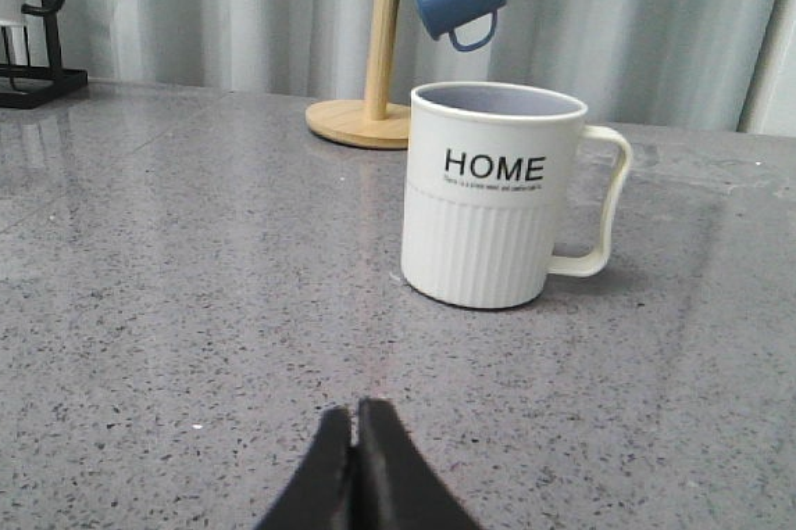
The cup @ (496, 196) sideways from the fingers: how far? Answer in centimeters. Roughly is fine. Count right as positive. 6
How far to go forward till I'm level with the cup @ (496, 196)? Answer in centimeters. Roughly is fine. 20
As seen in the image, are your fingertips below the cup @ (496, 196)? yes
